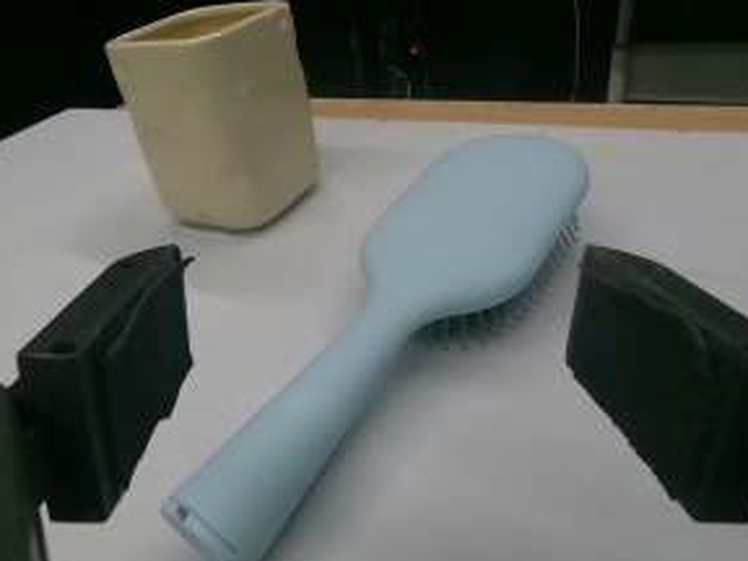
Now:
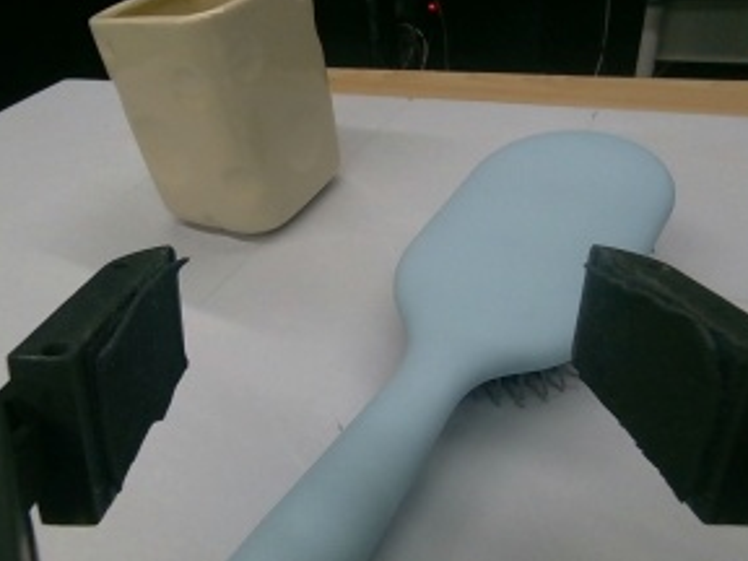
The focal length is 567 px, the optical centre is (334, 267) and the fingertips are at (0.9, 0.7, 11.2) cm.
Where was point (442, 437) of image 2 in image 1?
[395, 368]
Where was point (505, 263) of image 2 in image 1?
[450, 233]
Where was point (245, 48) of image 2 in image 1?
[237, 67]
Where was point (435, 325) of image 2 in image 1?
[390, 280]
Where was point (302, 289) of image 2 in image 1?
[285, 271]
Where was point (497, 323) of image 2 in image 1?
[441, 274]
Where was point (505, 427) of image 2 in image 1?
[451, 365]
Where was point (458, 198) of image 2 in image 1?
[415, 187]
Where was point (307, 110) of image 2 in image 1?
[291, 123]
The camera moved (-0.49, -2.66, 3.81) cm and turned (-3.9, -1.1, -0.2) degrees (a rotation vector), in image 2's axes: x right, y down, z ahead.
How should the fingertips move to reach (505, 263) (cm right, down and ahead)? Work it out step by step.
Match in image 1: (450, 233)
Lens distortion: small
Without the rotation = (450, 233) rotated by (3.9, 1.1, 0.2) degrees = (462, 194)
Disparity in y = 194 - 263 = -69 px
Pixels from centre = 194 - 267 = -73 px
Depth = (focal length * move down - pixels from centre * move ahead) / disparity = (567 * (-2.66) - (-73) * 3.81) / (-69) = (-1508.22 - (-278.13)) / (-69) = -1230.09 / (-69) = 17.8 cm
Right of the camera = (x - centre x) * depth / focal length = (505 - 334) * 17.8 / 567 = 5.4 cm
Down from the camera = (y - centre y) * depth / focal length = (263 - 267) * 17.8 / 567 = -0.1 cm
From the fingertips = (right, down, depth) - fingertips = (5.4, -0.1, 17.8) - (0.9, 0.7, 11.2) = (4.5, -0.8, 6.6) cm
Would closing now pinch that exact spot? no
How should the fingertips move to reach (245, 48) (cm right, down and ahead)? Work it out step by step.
Match in image 1: (237, 67)
Lens distortion: small
Without the rotation = (237, 67) rotated by (3.9, 1.1, 0.2) degrees = (246, 23)
Disparity in y = 23 - 48 = -25 px
Pixels from centre = 23 - 267 = -244 px
Depth = (focal length * move down - pixels from centre * move ahead) / disparity = (567 * (-2.66) - (-244) * 3.81) / (-25) = (-1508.22 - (-929.64)) / (-25) = -578.58 / (-25) = 23.1 cm
Right of the camera = (x - centre x) * depth / focal length = (245 - 334) * 23.1 / 567 = -3.6 cm
Down from the camera = (y - centre y) * depth / focal length = (48 - 267) * 23.1 / 567 = -8.9 cm
From the fingertips = (right, down, depth) - fingertips = (-3.6, -8.9, 23.1) - (0.9, 0.7, 11.2) = (-4.5, -9.6, 11.9) cm
Would closing now pinch that exact spot? no
